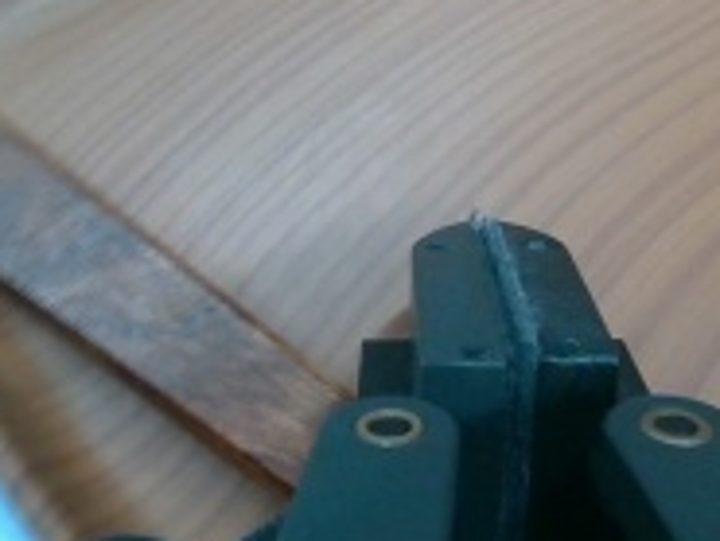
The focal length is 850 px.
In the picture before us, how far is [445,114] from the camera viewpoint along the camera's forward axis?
121 millimetres

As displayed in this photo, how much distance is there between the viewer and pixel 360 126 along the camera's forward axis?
4.66 inches

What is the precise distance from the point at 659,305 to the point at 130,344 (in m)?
0.072

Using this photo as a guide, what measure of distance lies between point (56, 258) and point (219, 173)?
24 mm

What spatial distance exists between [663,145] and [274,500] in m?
0.076

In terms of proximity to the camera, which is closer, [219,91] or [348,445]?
[348,445]

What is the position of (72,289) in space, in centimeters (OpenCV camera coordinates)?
(-3.5, 0.2, 10.3)

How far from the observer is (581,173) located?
0.121 meters

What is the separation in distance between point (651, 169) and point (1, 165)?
8.9 centimetres

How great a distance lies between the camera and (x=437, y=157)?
0.119 meters

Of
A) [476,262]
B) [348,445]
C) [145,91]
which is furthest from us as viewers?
[145,91]

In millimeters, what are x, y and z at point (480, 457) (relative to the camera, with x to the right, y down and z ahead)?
(11, 18, 79)

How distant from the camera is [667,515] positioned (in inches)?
2.36

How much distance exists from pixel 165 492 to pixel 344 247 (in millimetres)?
39

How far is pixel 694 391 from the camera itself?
0.115 meters

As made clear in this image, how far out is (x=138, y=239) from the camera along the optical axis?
10.6 centimetres

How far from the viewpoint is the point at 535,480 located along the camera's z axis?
79 millimetres

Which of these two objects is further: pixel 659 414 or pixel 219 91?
pixel 219 91

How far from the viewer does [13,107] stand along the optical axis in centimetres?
11.2

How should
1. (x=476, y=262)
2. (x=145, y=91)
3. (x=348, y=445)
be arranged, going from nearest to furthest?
(x=348, y=445) < (x=476, y=262) < (x=145, y=91)

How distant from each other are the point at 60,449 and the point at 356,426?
4.7 centimetres

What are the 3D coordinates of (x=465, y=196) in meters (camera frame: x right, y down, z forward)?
(0.015, -0.010, 0.118)

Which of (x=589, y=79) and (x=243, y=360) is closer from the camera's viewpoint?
(x=243, y=360)
